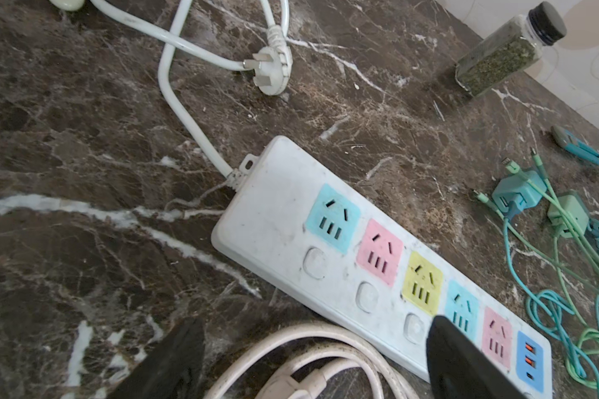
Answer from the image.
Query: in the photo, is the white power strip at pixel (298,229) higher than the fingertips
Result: yes
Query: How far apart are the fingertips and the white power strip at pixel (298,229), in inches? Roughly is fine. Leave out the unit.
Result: 3
